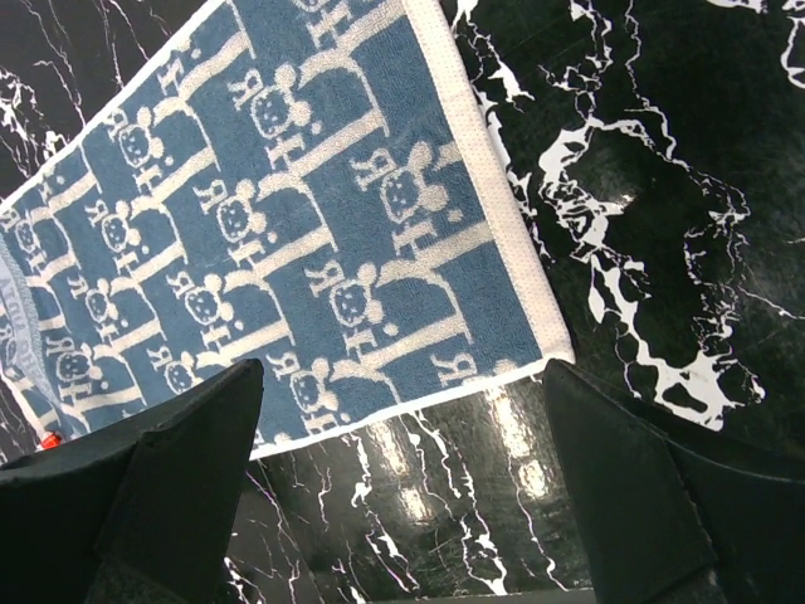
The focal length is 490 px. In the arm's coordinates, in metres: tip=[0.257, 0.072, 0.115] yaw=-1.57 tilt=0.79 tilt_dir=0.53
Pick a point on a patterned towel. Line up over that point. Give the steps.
Patterned towel: at (289, 198)
Going straight down, the gripper lands at: (499, 307)
Error right in the picture ≈ -0.122 m
Error up in the picture ≈ 0.052 m
Picture right, in the arm's axes = (cos(yaw), sin(yaw)) = (cos(-1.57), sin(-1.57)) = (0.001, -1.000)
Picture up, in the arm's axes = (-sin(yaw), cos(yaw)) = (1.000, 0.001)
Move = error right * picture right + error up * picture up = -0.122 * (0.001, -1.000) + 0.052 * (1.000, 0.001) = (0.052, 0.122) m
New position = tip + move = (0.257, 0.072) + (0.052, 0.122) = (0.309, 0.194) m
Length of the move = sqrt(0.052^2 + 0.122^2) = 0.133 m
Lined up already (within 0.02 m)? 0.133 >= 0.02, so no
